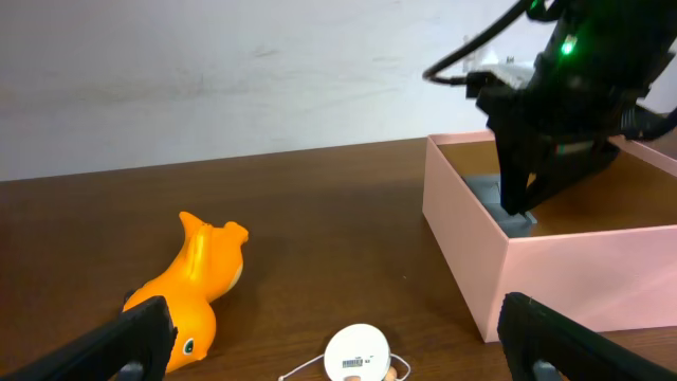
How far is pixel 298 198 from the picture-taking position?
48.0 centimetres

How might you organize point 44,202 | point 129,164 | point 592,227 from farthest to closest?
point 129,164
point 44,202
point 592,227

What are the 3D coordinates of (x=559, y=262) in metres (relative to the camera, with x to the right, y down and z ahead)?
(0.149, 0.049, 0.232)

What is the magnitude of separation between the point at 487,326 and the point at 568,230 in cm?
18.7

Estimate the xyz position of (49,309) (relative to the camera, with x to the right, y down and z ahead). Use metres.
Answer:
(-0.281, 0.114, 0.328)

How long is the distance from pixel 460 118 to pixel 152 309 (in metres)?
0.62

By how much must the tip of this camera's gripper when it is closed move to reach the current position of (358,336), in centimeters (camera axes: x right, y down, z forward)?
(1.5, 7.8, 17.0)

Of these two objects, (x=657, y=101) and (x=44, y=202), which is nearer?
(x=44, y=202)

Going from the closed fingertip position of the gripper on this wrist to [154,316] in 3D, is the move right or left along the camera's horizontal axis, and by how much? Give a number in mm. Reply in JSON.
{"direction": "left", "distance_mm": 46}

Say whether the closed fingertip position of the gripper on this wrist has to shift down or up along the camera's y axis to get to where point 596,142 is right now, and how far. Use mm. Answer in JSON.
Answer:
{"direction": "up", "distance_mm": 64}

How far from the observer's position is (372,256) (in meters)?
0.37

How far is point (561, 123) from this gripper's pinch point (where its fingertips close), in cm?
19.5

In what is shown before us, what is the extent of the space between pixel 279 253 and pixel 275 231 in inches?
1.69

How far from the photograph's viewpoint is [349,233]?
0.40 metres

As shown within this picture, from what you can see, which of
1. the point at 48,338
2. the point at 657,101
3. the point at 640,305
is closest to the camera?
the point at 640,305

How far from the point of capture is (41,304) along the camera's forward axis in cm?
33.4

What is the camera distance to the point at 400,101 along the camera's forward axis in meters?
0.60

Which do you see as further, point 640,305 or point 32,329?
point 32,329

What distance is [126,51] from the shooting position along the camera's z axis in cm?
51.7

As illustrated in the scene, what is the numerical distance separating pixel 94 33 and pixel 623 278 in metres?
0.69

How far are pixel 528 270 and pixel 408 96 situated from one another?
0.42m

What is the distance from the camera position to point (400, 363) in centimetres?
25.9

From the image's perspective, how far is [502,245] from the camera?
23.0cm

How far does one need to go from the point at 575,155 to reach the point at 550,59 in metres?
0.06

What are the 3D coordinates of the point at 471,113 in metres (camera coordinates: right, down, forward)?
(0.239, -0.141, 0.624)

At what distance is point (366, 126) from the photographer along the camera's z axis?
24.24 inches

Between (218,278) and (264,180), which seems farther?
(264,180)
